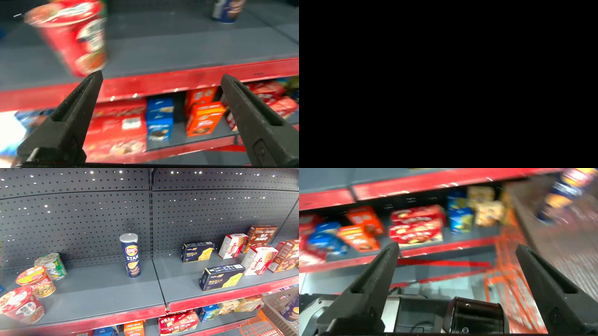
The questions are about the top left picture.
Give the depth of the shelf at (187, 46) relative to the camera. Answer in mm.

330

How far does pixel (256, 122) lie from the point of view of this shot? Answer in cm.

8.3

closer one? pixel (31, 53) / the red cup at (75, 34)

red cup at (75, 34)

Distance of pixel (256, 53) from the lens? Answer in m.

0.313

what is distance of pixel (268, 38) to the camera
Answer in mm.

351

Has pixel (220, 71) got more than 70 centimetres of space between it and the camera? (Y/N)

N.

